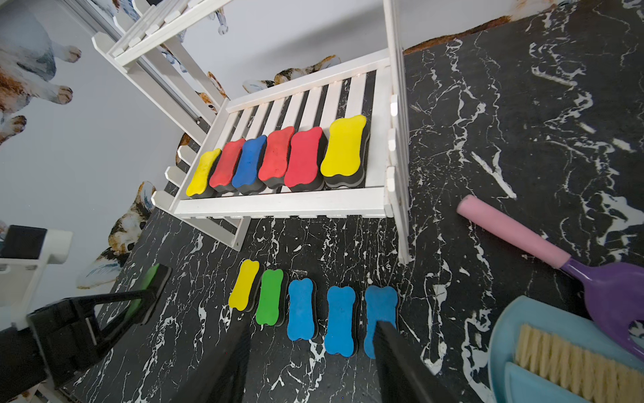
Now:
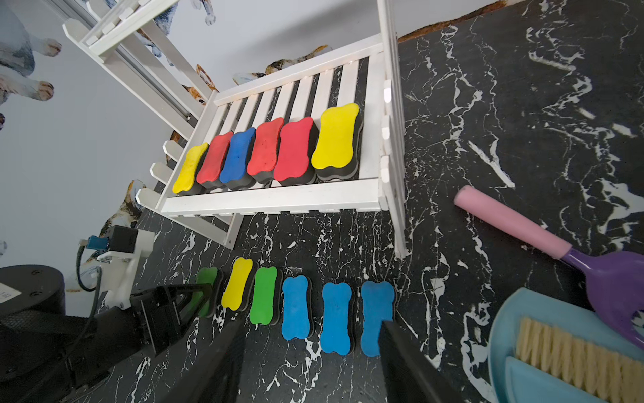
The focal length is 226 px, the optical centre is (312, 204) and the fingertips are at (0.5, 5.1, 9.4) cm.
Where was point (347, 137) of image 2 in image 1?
[355, 147]
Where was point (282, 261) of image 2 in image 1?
[288, 264]
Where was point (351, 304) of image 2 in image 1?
[355, 307]
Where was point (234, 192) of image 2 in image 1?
[245, 196]
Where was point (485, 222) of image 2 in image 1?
[487, 231]
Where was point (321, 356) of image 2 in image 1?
[325, 358]
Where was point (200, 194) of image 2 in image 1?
[212, 198]
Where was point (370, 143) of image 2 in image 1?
[376, 153]
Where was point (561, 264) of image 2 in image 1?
[560, 274]
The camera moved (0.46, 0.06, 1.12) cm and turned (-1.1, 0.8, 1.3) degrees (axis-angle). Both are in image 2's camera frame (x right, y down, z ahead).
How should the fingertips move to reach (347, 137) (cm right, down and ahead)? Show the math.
Match in image 1: (355, 147)
Lens distortion: small
With the camera's turn undone = (355, 147) rotated by (1.1, -0.8, -1.3) degrees = (351, 142)
Disparity in y = 142 - 137 = 5 px, too small to triangulate
Estimated depth ≈ 20.2 cm
Right of the camera ≈ 3.2 cm
Down from the camera ≈ -5.6 cm
Offset = (right, down, depth) - fingertips = (3.2, -5.6, 20.2) - (0.5, 5.1, 9.4) = (2.7, -10.7, 10.8) cm
Between the fingers? no
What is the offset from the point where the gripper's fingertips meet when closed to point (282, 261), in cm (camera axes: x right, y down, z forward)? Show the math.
Match in image 1: (288, 264)
Lens distortion: small
With the camera's turn undone = (288, 264) rotated by (1.1, -0.8, -1.3) degrees = (286, 260)
Disparity in x = 286 - 282 = 4 px, too small to triangulate
Estimated depth ≈ 35.4 cm
Right of the camera ≈ -4.7 cm
Down from the camera ≈ 8.3 cm
Offset = (right, down, depth) - fingertips = (-4.7, 8.3, 35.4) - (0.5, 5.1, 9.4) = (-5.2, 3.2, 26.0) cm
Between the fingers? no
